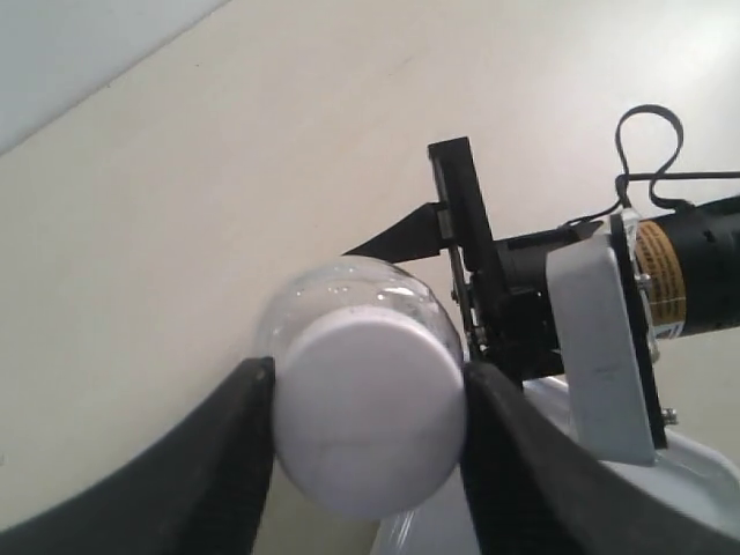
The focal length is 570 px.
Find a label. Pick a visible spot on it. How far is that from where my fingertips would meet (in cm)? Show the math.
Where the fingertips would meet: at (375, 403), depth ~ 12.0 cm
Label: at (656, 254), depth ~ 23.9 cm
Forward = object depth - fingertip depth = 23.9 - 12.0 = 11.9 cm
Right of the fingertips ~ 11.9 cm
Down from the fingertips ~ -3.1 cm
Distance = sqrt(forward**2 + right**2 + down**2) = sqrt(11.9**2 + 11.9**2 + (-3.1)**2) = 17.1 cm
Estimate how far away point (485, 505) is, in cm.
10.4
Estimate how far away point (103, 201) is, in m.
0.369
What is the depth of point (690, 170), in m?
0.440
